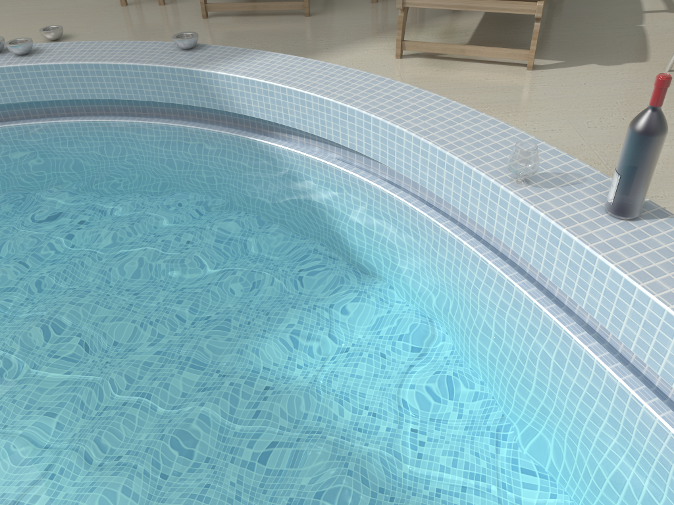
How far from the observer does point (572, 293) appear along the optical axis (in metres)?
1.80

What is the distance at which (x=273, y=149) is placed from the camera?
116 inches

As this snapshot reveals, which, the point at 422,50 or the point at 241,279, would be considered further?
the point at 422,50

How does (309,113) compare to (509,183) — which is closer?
(509,183)

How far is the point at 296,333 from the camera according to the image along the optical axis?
1.92m

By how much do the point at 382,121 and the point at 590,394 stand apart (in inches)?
51.7

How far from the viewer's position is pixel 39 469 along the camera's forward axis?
5.14ft

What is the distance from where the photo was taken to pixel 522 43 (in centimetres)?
329

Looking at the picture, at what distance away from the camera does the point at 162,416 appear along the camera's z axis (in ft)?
5.52

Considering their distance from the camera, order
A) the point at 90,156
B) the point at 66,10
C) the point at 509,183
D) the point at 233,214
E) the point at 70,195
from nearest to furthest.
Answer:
1. the point at 509,183
2. the point at 233,214
3. the point at 70,195
4. the point at 90,156
5. the point at 66,10

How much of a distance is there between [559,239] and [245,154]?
166 cm

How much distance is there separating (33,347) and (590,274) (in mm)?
1770

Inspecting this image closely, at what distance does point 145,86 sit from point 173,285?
4.78 feet

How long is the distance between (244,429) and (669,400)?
3.96 ft

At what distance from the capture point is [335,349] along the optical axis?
6.11ft

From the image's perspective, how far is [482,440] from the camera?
1580mm

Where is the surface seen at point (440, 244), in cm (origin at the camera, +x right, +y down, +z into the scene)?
(40, -3, 227)

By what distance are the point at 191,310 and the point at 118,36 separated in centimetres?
242

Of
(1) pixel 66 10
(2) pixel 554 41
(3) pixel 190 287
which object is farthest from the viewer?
(1) pixel 66 10

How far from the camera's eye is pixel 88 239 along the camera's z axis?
7.85ft

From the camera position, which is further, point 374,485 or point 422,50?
point 422,50

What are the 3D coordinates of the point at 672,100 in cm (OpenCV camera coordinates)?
(150, -68, 262)

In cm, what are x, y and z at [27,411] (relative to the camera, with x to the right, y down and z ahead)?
(-91, 47, 172)
